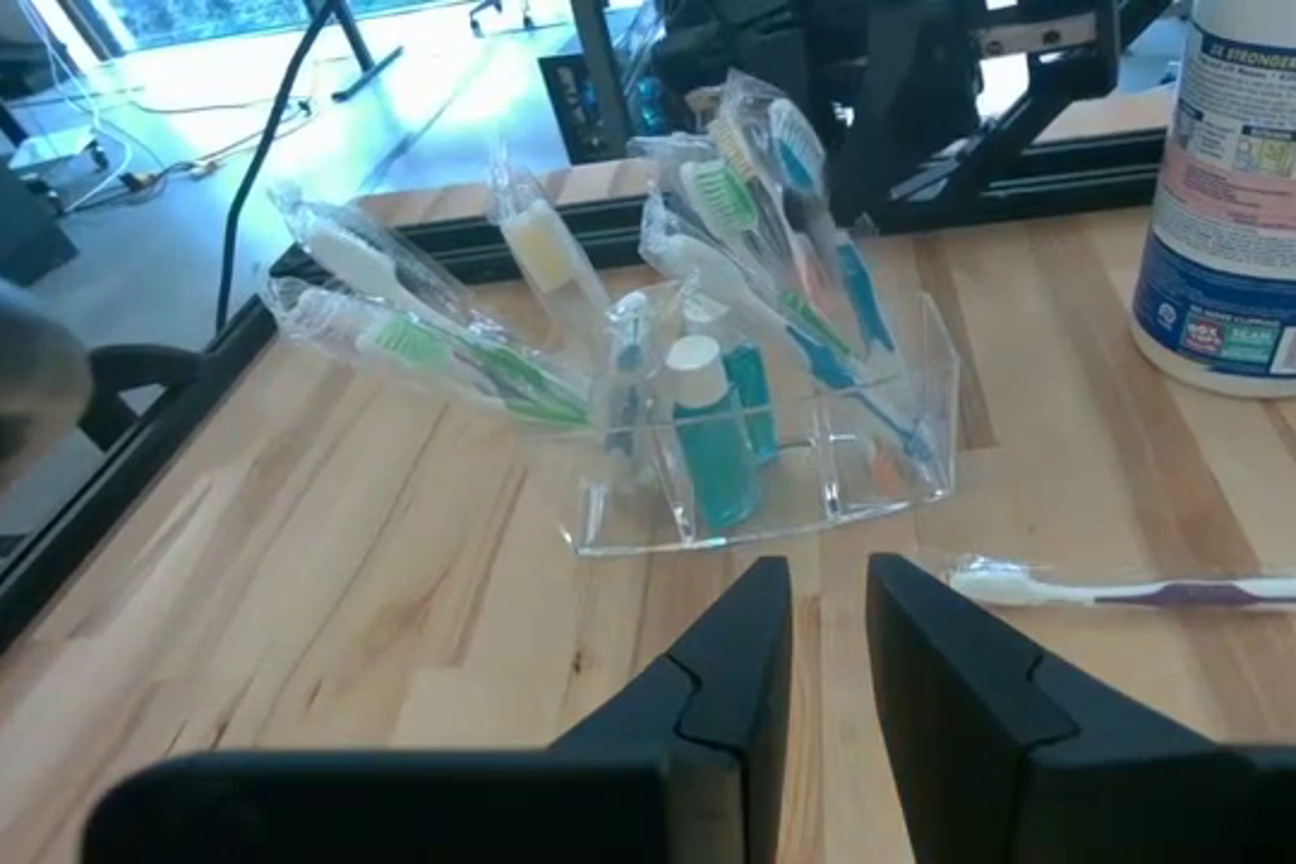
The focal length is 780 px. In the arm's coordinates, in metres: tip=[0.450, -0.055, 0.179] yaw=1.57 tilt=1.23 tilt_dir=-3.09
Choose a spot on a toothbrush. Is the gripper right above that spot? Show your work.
Toothbrush: at (1002, 584)
Spot straight below the gripper: below the picture
Error right in the picture ≈ 0.060 m
Error up in the picture ≈ 0.132 m
Picture right, in the arm's axes = (cos(yaw), sin(yaw)) = (cos(1.57), sin(1.57)) = (0.001, 1.000)
Picture up, in the arm's axes = (-sin(yaw), cos(yaw)) = (-1.000, 0.001)
Move = error right × picture right + error up × picture up = 0.060 × (0.001, 1.000) + 0.132 × (-1.000, 0.001) = (-0.132, 0.060) m
Target = tip + move = (0.450, -0.055) + (-0.132, 0.060) = (0.318, 0.005) m
Length of the move = √((-0.132)² + 0.060²) = 0.145 m
Lined up (within 0.02 m)? 0.145 ≥ 0.02, so no
